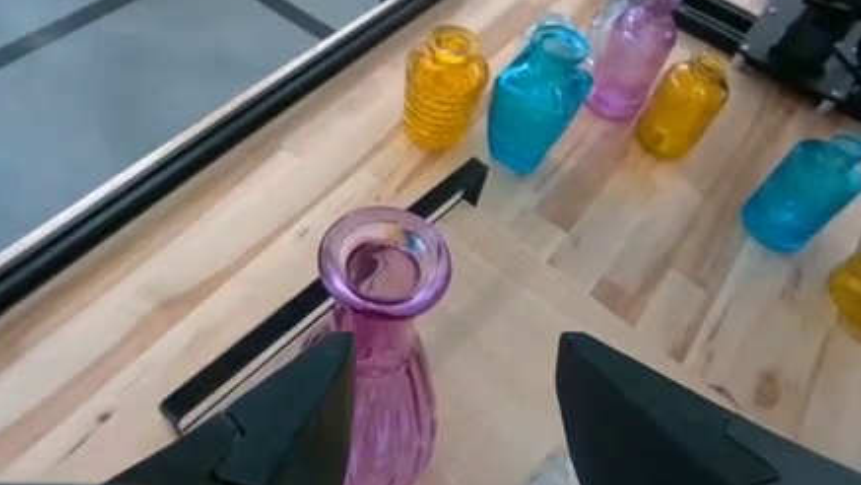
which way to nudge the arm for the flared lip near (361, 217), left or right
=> I'd say left.
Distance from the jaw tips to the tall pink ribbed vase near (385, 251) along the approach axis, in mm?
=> It's 67 millimetres.
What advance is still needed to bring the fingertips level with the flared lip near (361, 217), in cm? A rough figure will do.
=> About 7 centimetres along the axis.
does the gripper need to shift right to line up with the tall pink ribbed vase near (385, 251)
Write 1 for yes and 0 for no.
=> 0
